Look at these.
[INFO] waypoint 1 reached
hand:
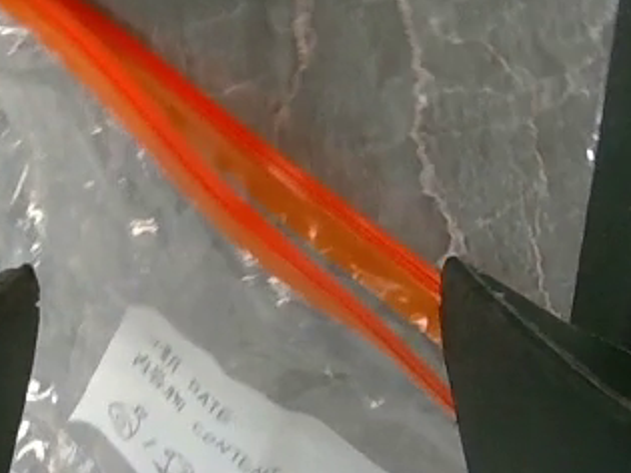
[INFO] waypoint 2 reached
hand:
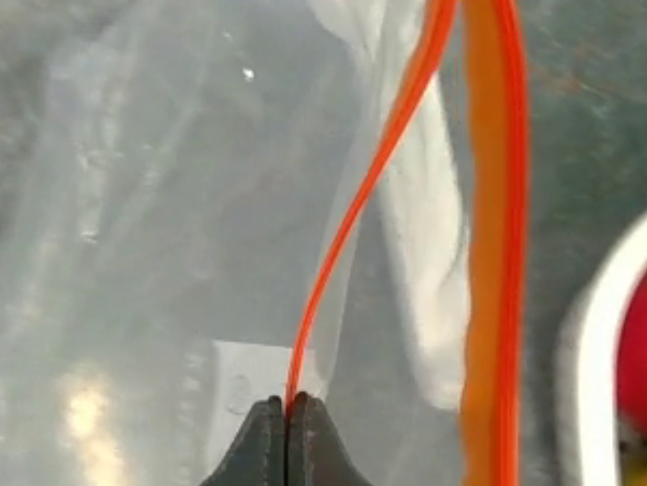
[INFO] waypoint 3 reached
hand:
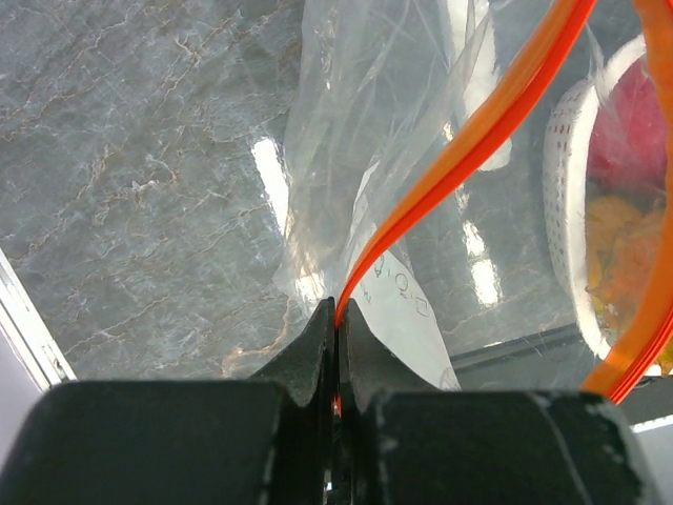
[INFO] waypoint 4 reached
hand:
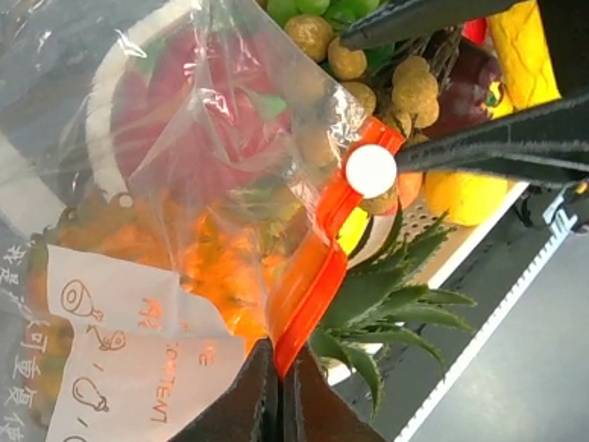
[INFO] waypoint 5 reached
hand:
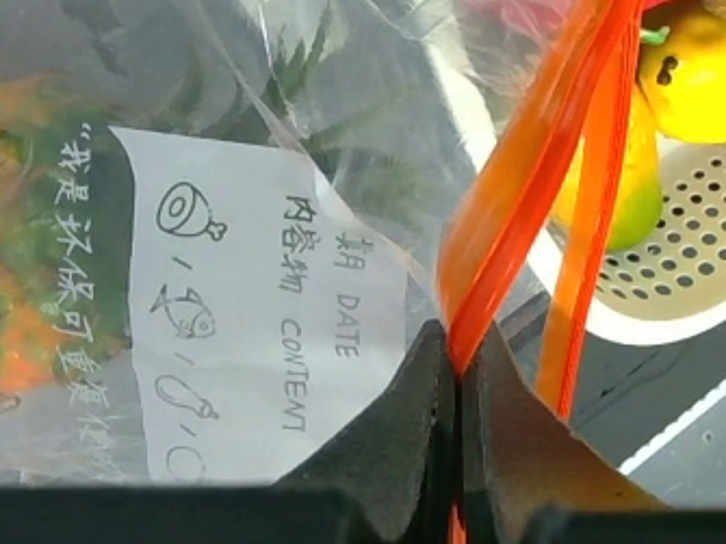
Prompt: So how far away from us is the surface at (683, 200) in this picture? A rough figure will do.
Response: 0.39 m

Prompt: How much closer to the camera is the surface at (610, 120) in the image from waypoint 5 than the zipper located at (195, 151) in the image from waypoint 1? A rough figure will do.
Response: 0.04 m

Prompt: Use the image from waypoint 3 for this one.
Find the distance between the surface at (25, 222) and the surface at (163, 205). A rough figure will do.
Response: 0.11 m

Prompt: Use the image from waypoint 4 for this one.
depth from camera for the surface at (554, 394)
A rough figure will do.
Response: 0.61 m

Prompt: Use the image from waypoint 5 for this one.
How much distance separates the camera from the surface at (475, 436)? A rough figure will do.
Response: 0.09 m

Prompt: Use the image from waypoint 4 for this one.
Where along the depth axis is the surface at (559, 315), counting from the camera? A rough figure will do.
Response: 0.62 m

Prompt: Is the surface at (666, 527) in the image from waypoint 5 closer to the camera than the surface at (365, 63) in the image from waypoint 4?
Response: yes

